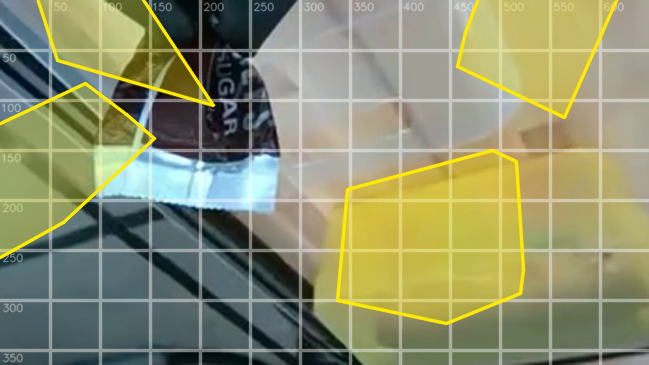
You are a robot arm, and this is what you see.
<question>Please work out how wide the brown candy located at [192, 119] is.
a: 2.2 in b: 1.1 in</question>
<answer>b</answer>
